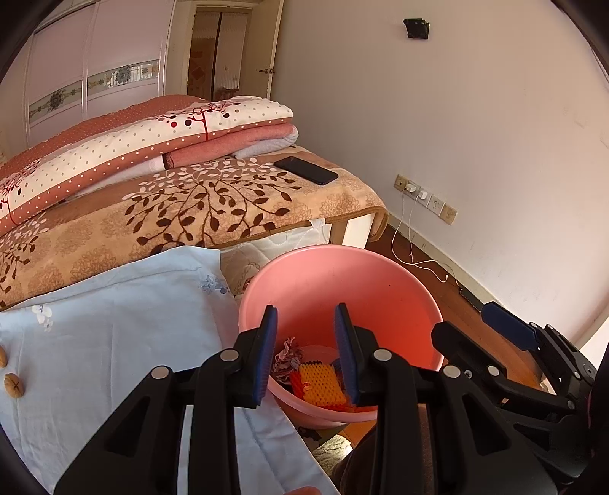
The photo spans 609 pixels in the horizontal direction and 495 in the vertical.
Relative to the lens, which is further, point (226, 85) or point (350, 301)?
point (226, 85)

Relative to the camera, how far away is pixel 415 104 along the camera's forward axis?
1003 millimetres

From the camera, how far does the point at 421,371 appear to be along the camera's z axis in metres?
0.073

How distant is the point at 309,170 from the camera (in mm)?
542

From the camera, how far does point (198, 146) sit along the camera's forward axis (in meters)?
0.494

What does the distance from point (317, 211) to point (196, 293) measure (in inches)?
11.55

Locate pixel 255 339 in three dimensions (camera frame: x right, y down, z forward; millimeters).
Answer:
(-21, 37, 92)

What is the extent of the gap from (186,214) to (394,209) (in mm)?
1277

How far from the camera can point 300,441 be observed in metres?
0.152

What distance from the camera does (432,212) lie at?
45.25 inches

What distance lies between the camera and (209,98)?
261.9 centimetres

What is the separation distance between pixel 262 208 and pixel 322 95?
163.8 cm

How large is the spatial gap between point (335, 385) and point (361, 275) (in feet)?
0.536

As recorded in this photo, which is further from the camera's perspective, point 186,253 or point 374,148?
point 374,148

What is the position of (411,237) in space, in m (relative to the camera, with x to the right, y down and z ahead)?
(0.623, -0.079, 1.278)

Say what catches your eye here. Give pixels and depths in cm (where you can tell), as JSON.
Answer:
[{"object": "crumpled patterned scrap", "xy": [287, 356], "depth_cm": 35.4}, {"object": "pink plastic bin", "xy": [381, 293], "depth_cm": 32.1}, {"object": "orange foam net", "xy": [322, 383]}, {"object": "light blue cloth", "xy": [114, 324], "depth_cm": 20.3}, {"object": "black phone", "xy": [306, 170], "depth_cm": 53.7}, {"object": "leaf-patterned blanket", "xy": [190, 213], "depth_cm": 37.0}]

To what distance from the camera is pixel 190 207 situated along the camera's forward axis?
1.253ft
